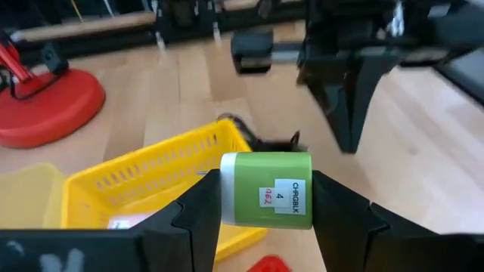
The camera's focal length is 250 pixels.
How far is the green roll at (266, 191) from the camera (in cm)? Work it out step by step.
True size ≈ 2.9 cm
Edges: (266, 153), (266, 227)
Size in pixels = 227 - 153 = 74 px
Depth = focal length * true size / size in pixels = 250 * 2.9 / 74 = 9.8 cm
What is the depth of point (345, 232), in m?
0.070
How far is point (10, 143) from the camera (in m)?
0.303
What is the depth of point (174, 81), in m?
0.381
